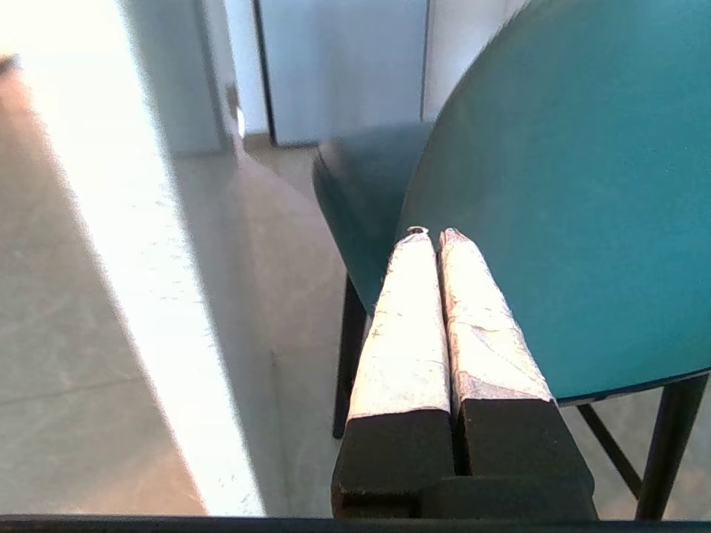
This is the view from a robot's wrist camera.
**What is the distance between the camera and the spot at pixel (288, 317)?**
Approx. 124.9 cm

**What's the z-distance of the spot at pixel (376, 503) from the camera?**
Approx. 6.6 cm

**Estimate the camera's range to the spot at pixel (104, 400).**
Approx. 105.2 cm

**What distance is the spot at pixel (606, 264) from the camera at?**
Approx. 22.8 cm

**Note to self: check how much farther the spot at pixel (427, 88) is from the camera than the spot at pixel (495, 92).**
Approx. 189.6 cm

